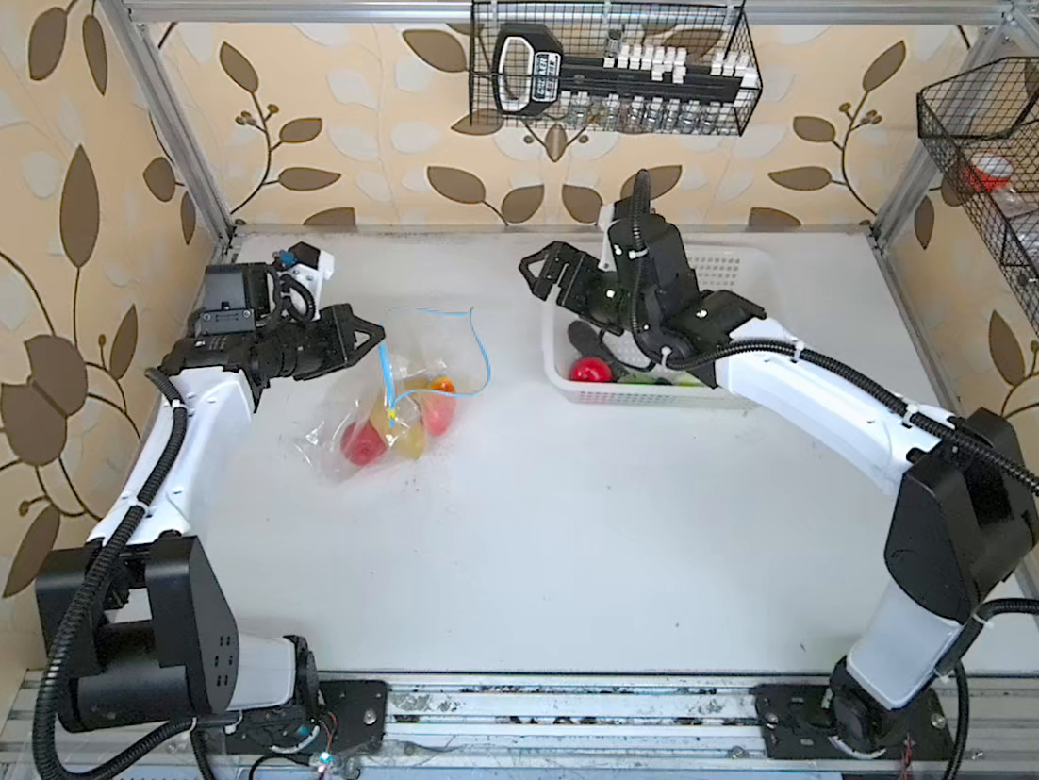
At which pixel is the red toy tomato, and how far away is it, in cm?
(590, 370), 96.6 cm
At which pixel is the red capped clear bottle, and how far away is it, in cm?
(989, 173), 82.1 cm
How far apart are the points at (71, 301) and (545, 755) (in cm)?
76.6
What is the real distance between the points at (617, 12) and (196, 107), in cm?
65.2
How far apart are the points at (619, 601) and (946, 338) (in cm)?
70.8
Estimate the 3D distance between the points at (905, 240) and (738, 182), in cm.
32.2
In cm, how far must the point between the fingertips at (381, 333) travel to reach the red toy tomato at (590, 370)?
30.2
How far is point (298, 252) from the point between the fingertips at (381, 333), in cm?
14.0
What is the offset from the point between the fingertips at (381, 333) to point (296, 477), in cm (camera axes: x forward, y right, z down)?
7.6, -12.6, 19.3
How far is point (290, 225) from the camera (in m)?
1.261
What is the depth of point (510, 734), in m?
0.747
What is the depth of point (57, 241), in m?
0.836
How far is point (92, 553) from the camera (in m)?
0.433
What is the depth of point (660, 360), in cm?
64.3
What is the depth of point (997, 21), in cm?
93.0
